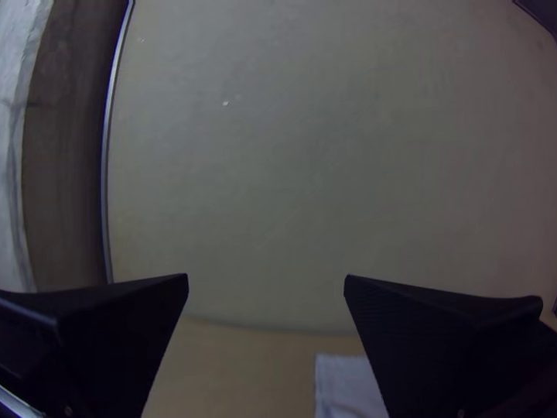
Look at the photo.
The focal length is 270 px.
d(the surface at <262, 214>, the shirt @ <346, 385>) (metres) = 0.36
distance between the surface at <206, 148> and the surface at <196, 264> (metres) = 0.24
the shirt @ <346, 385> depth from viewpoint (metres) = 0.37
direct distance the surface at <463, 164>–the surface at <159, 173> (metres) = 0.66
